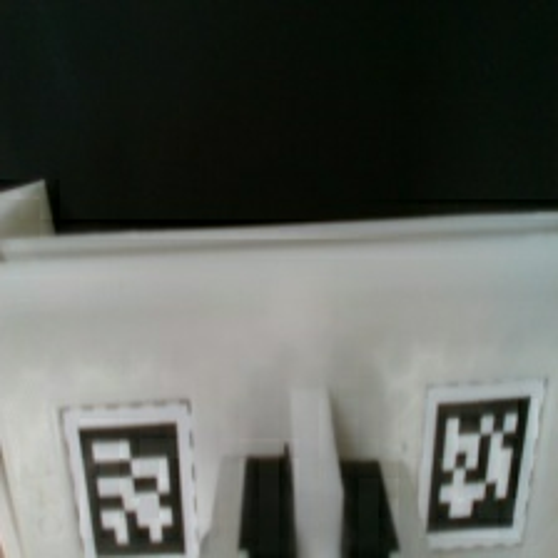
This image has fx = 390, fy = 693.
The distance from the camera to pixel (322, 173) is 13.0 centimeters.
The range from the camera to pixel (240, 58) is 12.1 centimeters.
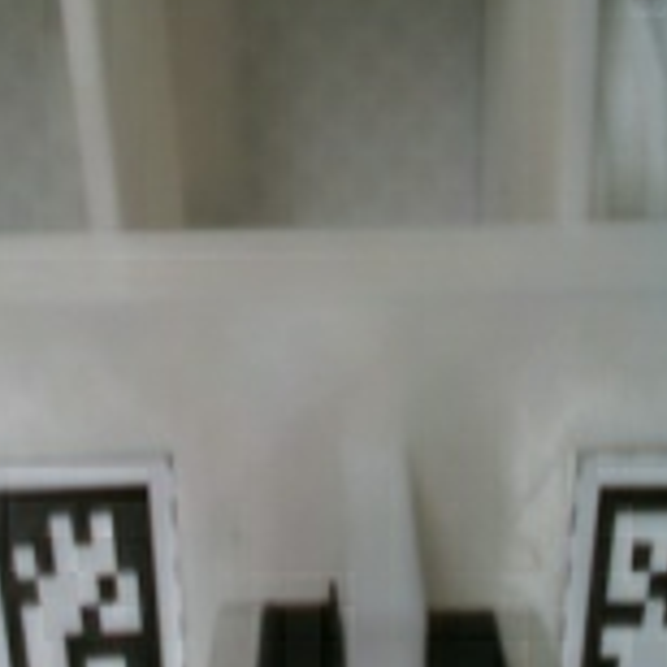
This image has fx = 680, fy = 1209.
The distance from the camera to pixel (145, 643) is 8.0 centimeters.
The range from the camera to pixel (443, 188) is 13.4 centimeters.
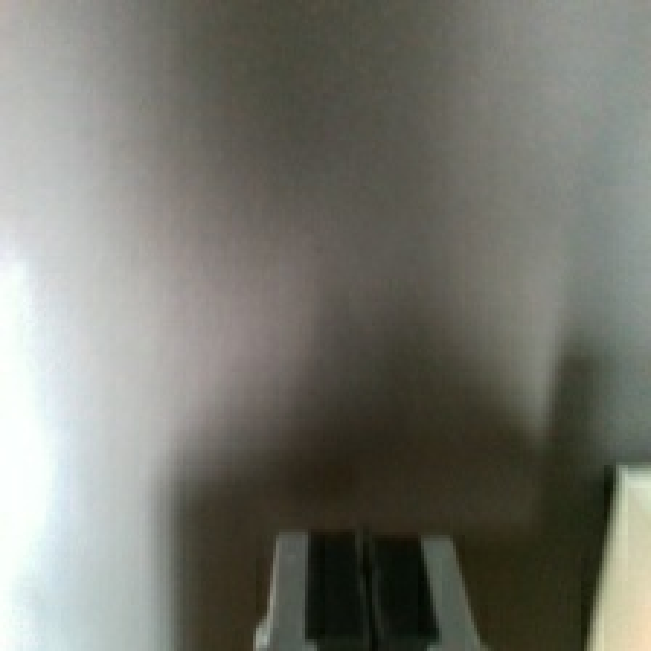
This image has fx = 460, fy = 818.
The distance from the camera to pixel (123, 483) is 10.0 centimeters.
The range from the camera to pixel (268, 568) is 10.7 centimeters.
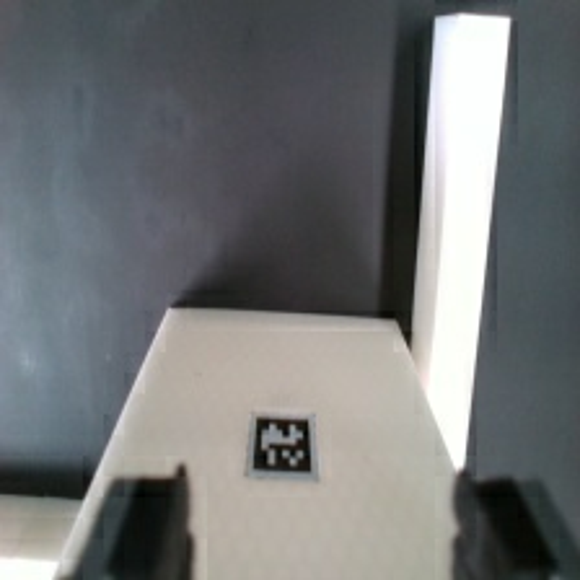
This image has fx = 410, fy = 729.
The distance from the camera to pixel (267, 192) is 20.4 centimeters.
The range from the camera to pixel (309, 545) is 11.0 centimeters.
